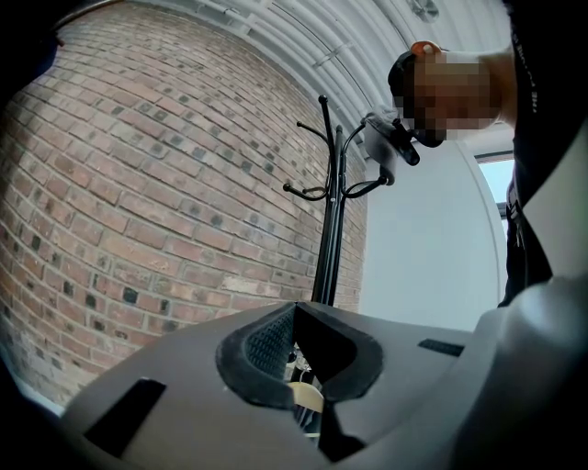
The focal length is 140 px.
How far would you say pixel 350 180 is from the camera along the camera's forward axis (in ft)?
3.632

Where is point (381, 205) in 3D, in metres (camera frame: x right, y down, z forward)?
(0.864, -0.295, 1.231)

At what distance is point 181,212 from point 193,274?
187 mm

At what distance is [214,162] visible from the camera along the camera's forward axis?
40.7 cm

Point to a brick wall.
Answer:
[139,184]

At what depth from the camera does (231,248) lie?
43.3 centimetres

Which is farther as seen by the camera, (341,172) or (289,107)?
(289,107)

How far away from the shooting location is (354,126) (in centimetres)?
104.4

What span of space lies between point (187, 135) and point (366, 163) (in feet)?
5.946

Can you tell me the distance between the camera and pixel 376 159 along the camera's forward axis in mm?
261

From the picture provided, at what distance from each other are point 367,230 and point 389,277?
477mm

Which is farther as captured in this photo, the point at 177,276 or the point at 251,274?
the point at 251,274

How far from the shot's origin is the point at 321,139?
866 millimetres

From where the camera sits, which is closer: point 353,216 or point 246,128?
point 246,128

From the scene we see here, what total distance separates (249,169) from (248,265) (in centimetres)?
36.5

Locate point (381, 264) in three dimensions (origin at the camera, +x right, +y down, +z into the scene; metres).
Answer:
(0.743, 0.257, 1.059)

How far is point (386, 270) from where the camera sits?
1018 mm

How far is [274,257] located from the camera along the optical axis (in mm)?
543

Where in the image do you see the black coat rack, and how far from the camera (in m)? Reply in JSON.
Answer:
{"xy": [330, 230], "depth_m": 0.313}
